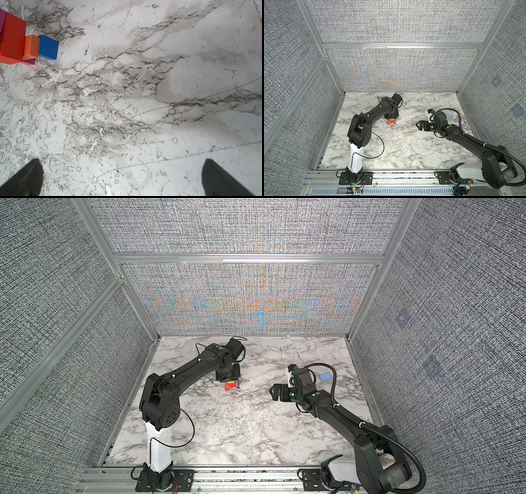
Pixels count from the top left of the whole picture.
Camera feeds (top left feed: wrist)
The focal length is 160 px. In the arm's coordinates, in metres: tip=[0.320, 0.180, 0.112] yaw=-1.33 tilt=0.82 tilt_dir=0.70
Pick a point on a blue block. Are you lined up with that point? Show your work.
Blue block: pixel (48, 47)
Where the gripper would land if lowered straight down: (159, 145)
Error right in the image: about -0.162 m
Error up in the image: about 0.129 m
Image right, in the arm's axes = (cos(yaw), sin(yaw)) = (cos(-1.33), sin(-1.33)) = (0.238, -0.971)
Image up, in the arm's axes = (-sin(yaw), cos(yaw)) = (0.971, 0.238)
Move = error right * image right + error up * image up = -0.162 * (0.238, -0.971) + 0.129 * (0.971, 0.238) = (0.087, 0.188) m
New position = tip + move = (0.320, 0.180) + (0.087, 0.188) = (0.407, 0.368) m
Distance to move = sqrt(0.087^2 + 0.188^2) = 0.207 m
Lined up (within 0.02 m)? 0.207 >= 0.02, so no
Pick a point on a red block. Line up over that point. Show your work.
Red block: pixel (11, 38)
Where the gripper would land if lowered straight down: (159, 145)
Error right in the image: about -0.181 m
Error up in the image: about 0.128 m
Image right, in the arm's axes = (cos(yaw), sin(yaw)) = (cos(-1.33), sin(-1.33)) = (0.238, -0.971)
Image up, in the arm's axes = (-sin(yaw), cos(yaw)) = (0.971, 0.238)
Move = error right * image right + error up * image up = -0.181 * (0.238, -0.971) + 0.128 * (0.971, 0.238) = (0.081, 0.206) m
New position = tip + move = (0.320, 0.180) + (0.081, 0.206) = (0.401, 0.386) m
Distance to move = sqrt(0.081^2 + 0.206^2) = 0.221 m
Lined up already (within 0.02 m)? 0.221 >= 0.02, so no
